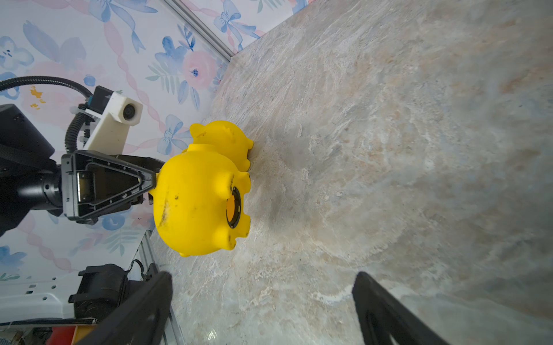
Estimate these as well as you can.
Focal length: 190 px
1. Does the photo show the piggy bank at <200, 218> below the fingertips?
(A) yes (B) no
(B) no
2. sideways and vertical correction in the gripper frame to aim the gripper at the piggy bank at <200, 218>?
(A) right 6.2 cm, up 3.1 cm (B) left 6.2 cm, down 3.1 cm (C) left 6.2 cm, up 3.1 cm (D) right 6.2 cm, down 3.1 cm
(B) left 6.2 cm, down 3.1 cm
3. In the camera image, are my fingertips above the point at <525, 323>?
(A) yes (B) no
(A) yes
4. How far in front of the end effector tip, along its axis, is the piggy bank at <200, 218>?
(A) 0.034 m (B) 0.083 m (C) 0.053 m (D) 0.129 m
(B) 0.083 m
